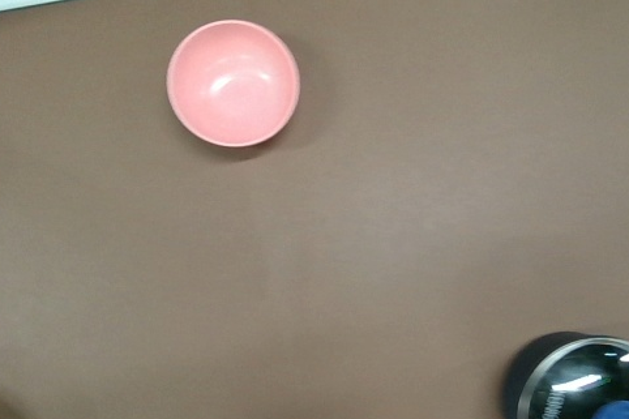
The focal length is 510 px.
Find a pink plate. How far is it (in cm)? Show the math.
Location: (234, 75)
Edges: (167, 83), (299, 83)
Size in the image = 299 - 167 = 132 px
Physical size: about 13.8 cm
Distance from the camera = focal length * physical size / size in the image = 510 * 13.8 / 132 = 53.3 cm
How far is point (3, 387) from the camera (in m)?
0.57
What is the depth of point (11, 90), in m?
0.57
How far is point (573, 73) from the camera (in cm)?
60.4
